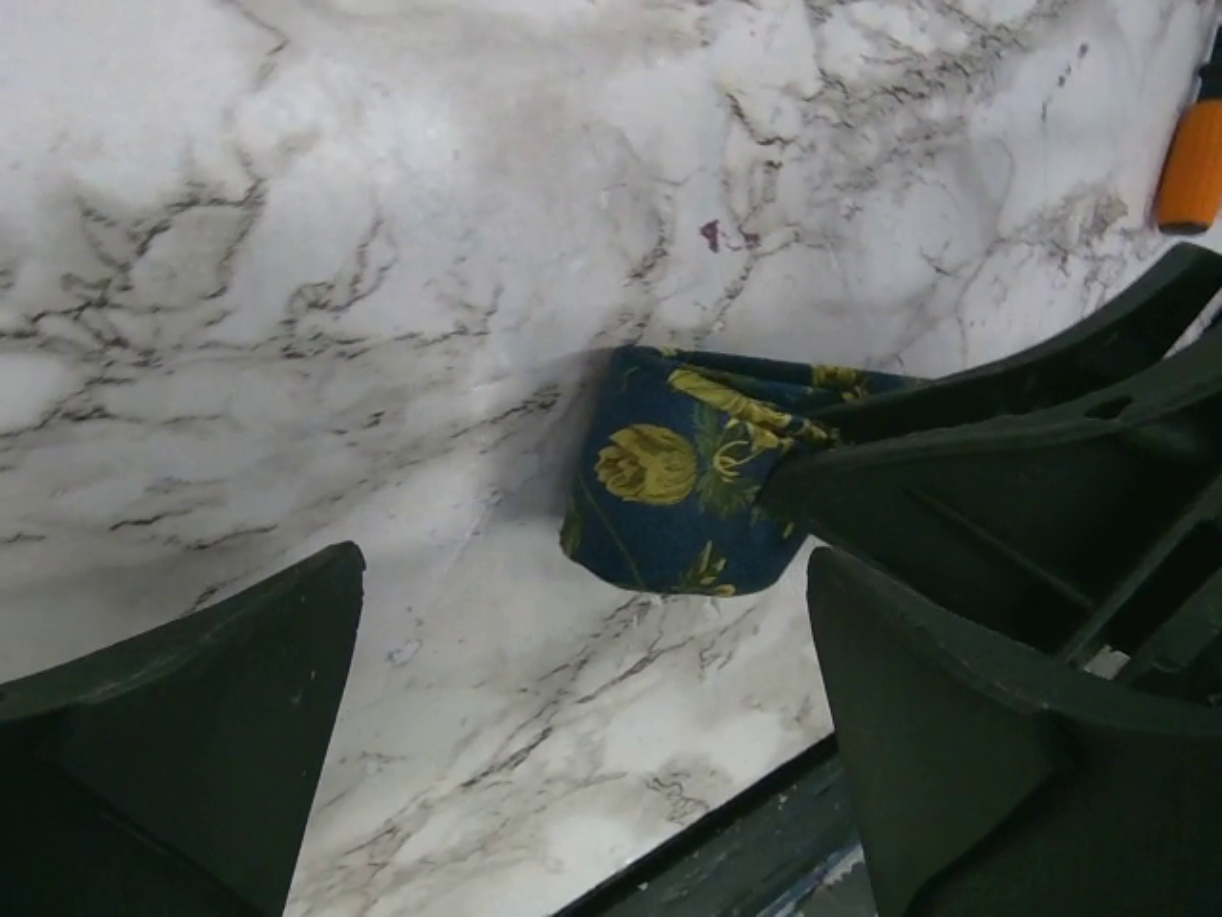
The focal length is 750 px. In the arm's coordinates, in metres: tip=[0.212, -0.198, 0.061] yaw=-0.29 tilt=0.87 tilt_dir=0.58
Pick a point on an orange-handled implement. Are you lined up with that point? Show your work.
Orange-handled implement: at (1190, 190)
Where the gripper would land if lowered vertically: (467, 503)
Gap right in the picture ≈ 0.401 m
Gap up in the picture ≈ 0.099 m
Picture right, in the arm's axes = (cos(yaw), sin(yaw)) = (cos(-0.29), sin(-0.29)) = (0.958, -0.286)
Picture up, in the arm's axes = (-sin(yaw), cos(yaw)) = (0.286, 0.958)
Move = gap right * picture right + gap up * picture up = 0.401 * (0.958, -0.286) + 0.099 * (0.286, 0.958) = (0.412, -0.020) m
New position = tip + move = (0.212, -0.198) + (0.412, -0.020) = (0.624, -0.218) m
Length of the move = sqrt(0.412^2 + (-0.020)^2) = 0.412 m
Lined up (within 0.02 m)? 0.412 >= 0.02, so no
